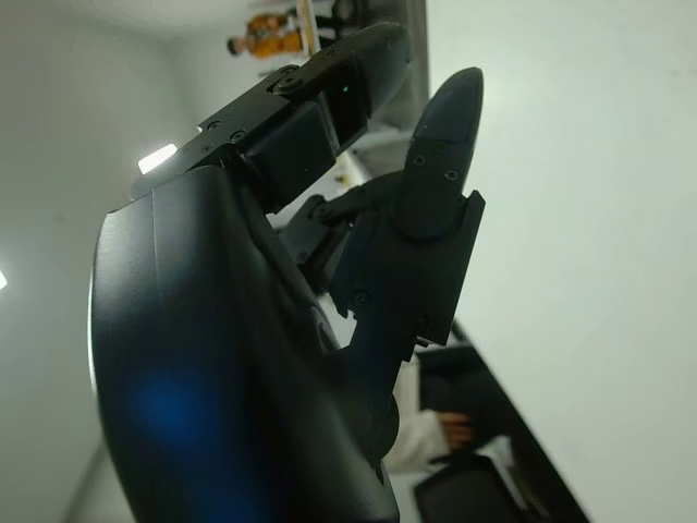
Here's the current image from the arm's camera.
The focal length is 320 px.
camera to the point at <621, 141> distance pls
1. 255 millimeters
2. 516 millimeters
1

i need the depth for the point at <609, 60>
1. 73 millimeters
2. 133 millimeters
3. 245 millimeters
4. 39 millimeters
3

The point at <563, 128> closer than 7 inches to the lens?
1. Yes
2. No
2

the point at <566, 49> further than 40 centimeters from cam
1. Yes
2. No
2

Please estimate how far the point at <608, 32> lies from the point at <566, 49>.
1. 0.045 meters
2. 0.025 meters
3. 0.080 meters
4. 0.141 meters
1

